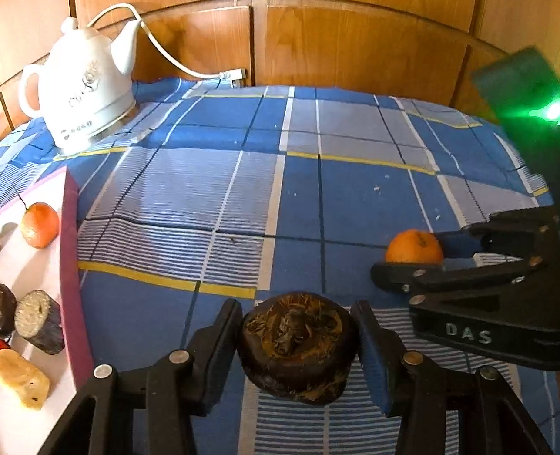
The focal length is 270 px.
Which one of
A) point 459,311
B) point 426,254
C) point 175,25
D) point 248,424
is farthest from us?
point 175,25

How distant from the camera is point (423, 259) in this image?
14.6 centimetres

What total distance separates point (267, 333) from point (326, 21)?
1.495 ft

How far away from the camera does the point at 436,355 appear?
0.128 meters

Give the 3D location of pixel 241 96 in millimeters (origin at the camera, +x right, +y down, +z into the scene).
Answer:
(-59, -196, 366)

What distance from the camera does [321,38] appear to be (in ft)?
1.188

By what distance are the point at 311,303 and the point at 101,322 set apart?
0.135 metres

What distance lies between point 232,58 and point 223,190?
31.7 centimetres

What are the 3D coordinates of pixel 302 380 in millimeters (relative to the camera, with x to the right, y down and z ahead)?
(7, 52, 80)

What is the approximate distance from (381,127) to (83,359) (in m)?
0.378

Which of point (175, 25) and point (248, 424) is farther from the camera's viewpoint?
point (175, 25)

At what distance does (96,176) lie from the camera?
239mm

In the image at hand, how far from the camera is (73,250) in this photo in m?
0.164

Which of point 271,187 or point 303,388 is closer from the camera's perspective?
point 303,388

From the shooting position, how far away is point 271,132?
0.953 ft

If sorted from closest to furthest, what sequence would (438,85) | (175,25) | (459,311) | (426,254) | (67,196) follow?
1. (459,311)
2. (426,254)
3. (67,196)
4. (175,25)
5. (438,85)

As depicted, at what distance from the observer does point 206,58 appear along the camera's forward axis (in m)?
0.394

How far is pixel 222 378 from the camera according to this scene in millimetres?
76

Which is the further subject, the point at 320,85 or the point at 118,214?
the point at 320,85

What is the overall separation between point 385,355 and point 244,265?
0.117m

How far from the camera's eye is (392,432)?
0.099m

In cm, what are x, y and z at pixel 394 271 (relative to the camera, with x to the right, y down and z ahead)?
(6.7, 2.5, 14.5)

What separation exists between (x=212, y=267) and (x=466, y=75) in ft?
1.783
